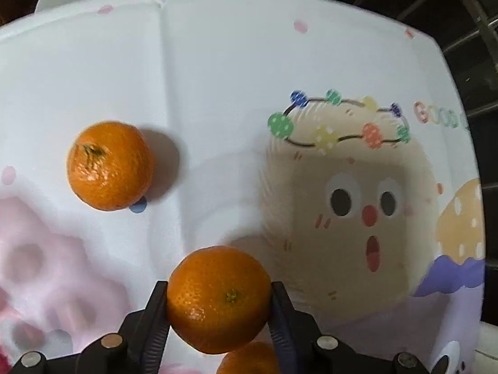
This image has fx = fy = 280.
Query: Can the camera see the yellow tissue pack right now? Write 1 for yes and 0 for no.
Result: 0
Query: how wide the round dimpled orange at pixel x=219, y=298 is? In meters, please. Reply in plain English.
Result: Close to 0.041 m.
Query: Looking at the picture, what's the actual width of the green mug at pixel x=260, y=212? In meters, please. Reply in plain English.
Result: The camera can't see the green mug from here.
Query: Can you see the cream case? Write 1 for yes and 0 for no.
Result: 0
